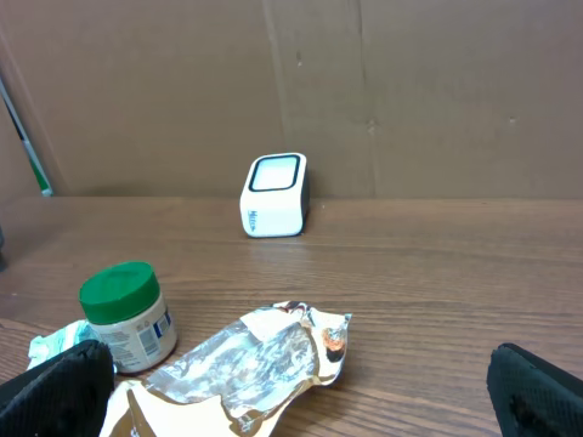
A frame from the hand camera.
Check: the jar lies to the left of the end effector? Write 1 for yes and 0 for no.
1
How far should I advance the hand so its fingertips are level with the jar? Report lengths in mm. Just the number.
197
